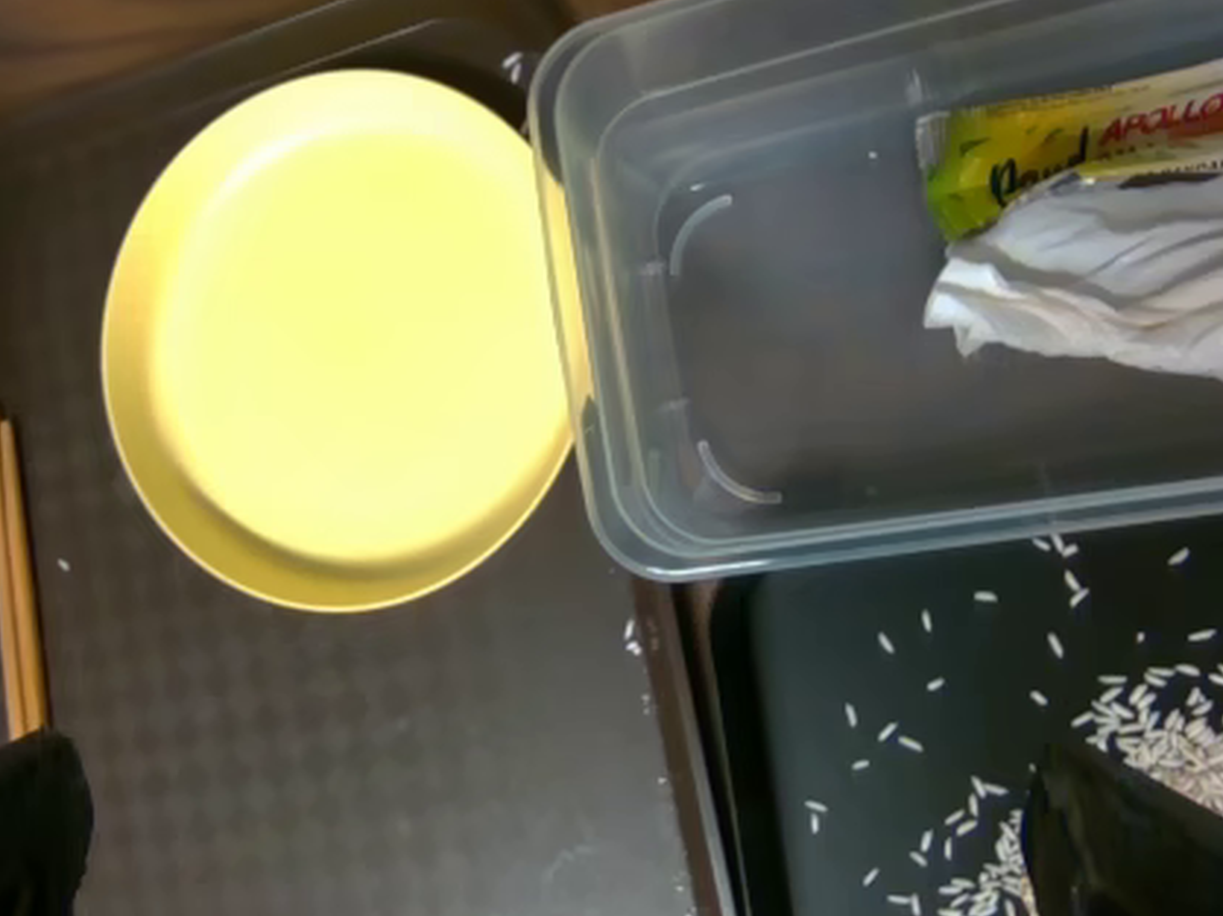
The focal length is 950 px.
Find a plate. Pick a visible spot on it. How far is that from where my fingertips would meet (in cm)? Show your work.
Where the fingertips would meet: pixel (542, 818), depth ≈ 9.5 cm
Plate: pixel (335, 396), depth ≈ 34.6 cm
Forward = object depth − fingertip depth = 34.6 − 9.5 = 25.1 cm
Right of the fingertips ≈ -7.6 cm
Down from the fingertips ≈ -6.2 cm
Total distance = √(forward² + right² + down²) = √(25.1² + (-7.6)² + (-6.2)²) = 26.9 cm
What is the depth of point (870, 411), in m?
0.29
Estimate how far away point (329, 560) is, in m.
0.34
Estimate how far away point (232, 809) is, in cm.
35.5
